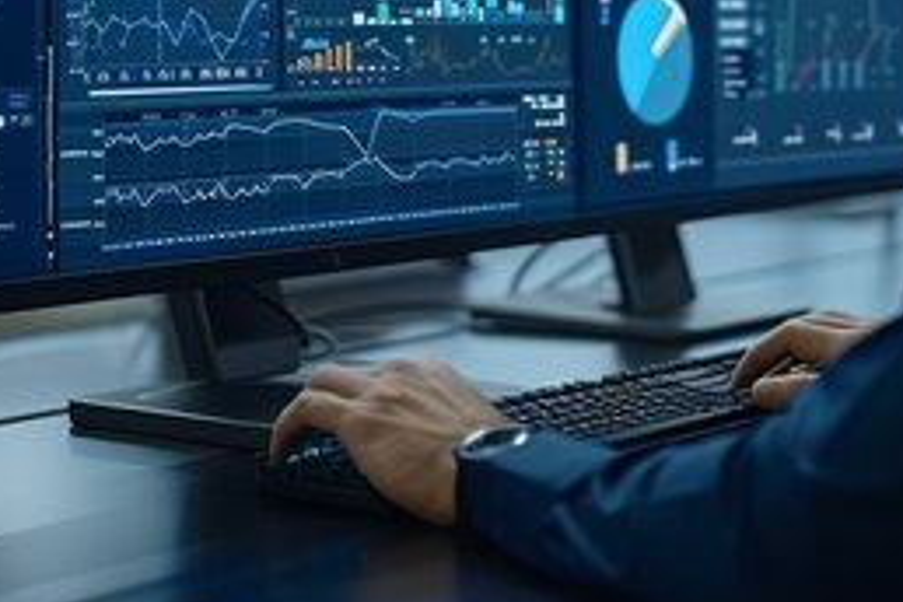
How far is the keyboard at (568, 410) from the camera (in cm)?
129.1
